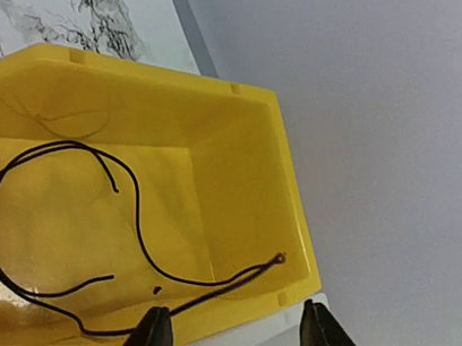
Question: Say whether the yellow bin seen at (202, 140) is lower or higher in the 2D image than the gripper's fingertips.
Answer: higher

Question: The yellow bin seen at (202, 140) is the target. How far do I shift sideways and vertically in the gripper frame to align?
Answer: left by 0.8 inches, then down by 1.3 inches

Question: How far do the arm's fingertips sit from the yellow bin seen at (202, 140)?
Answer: 6.8 inches

